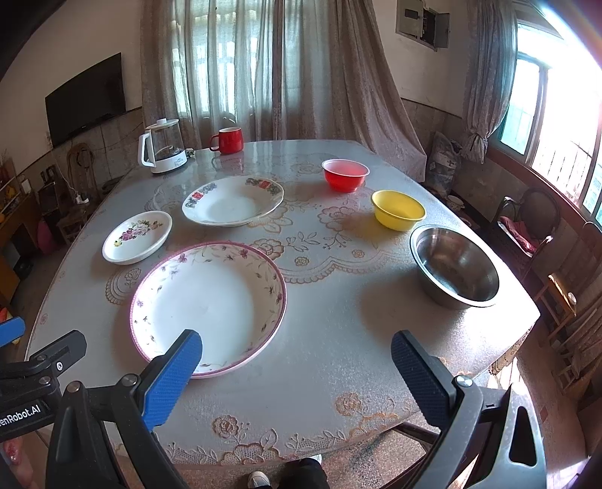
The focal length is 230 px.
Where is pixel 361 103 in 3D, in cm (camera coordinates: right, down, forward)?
(52.2, -127.2, 146.6)

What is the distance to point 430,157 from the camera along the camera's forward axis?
7.223 ft

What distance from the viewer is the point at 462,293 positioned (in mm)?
303

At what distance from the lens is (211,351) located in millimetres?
237

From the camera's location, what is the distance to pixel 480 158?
1.578m

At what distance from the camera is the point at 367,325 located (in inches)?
10.71

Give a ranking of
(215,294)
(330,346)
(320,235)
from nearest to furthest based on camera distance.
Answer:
(330,346) < (215,294) < (320,235)

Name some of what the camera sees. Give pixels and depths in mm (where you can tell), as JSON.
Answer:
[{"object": "steel bowl", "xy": [455, 267], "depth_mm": 333}, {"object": "small flowered plate", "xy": [137, 237], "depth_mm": 381}, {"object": "wavy-rimmed plate", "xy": [233, 201], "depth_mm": 466}, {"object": "yellow bowl", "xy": [398, 209], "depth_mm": 460}, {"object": "red mug", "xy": [227, 139], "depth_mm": 695}, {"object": "red bowl", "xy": [345, 175]}]

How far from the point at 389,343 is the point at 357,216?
27.8cm

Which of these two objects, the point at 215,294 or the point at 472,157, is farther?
the point at 472,157

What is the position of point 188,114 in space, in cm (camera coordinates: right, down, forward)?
(-88.8, -123.2, 147.0)

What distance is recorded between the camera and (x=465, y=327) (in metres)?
0.262

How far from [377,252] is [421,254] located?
0.077 meters

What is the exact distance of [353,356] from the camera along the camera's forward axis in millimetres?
242

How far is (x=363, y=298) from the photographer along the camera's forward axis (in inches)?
11.97

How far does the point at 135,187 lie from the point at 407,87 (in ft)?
8.568

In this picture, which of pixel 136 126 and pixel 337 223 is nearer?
pixel 337 223

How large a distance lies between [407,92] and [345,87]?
0.951 metres
